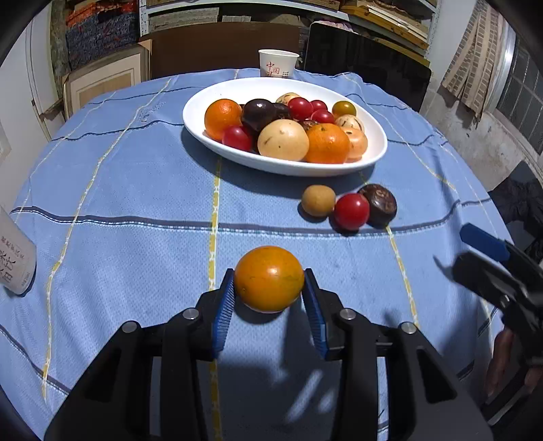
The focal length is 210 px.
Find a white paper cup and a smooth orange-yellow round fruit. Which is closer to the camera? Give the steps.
White paper cup: at (278, 63), depth ~ 27.6 cm
Smooth orange-yellow round fruit: at (268, 276), depth ~ 9.8 cm
Comparison: 9.8 < 27.6
Answer: smooth orange-yellow round fruit
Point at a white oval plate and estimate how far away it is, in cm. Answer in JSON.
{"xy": [244, 89], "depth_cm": 28.2}
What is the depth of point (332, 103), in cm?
28.8
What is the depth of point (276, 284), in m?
0.098
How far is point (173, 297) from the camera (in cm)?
12.3
